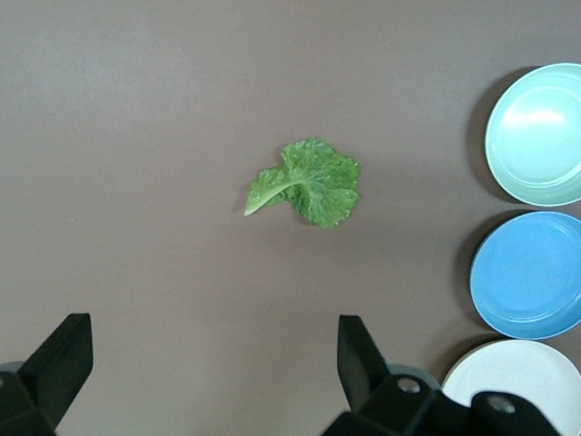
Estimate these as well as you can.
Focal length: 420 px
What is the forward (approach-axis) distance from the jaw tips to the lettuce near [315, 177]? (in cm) 43.1
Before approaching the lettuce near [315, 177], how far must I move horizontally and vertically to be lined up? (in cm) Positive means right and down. +11.5, -3.0
